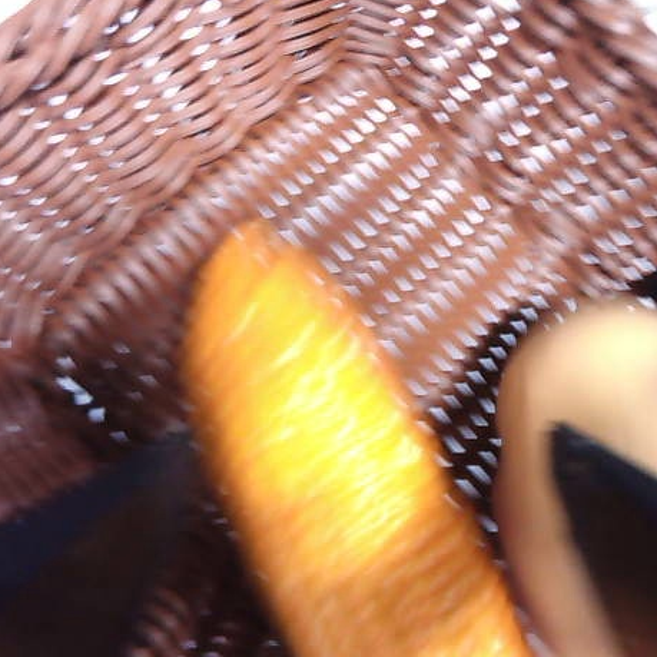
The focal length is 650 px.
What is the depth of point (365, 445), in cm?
14.5
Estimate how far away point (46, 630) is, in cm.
7.0
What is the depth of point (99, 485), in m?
0.09
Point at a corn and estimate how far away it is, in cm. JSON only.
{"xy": [365, 553], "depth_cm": 13.7}
